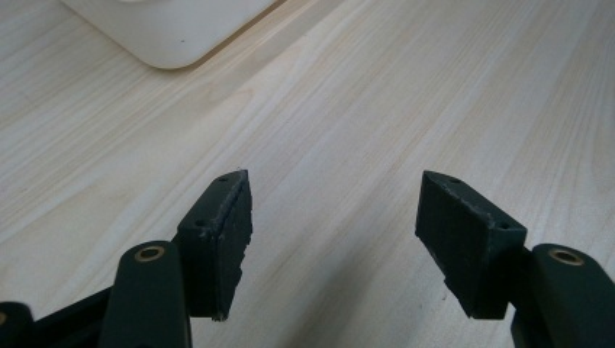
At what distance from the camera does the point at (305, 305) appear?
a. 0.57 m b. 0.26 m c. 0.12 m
c

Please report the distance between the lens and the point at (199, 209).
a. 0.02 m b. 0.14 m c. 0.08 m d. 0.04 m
c

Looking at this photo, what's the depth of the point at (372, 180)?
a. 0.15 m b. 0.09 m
a

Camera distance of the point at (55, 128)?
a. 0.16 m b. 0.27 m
a

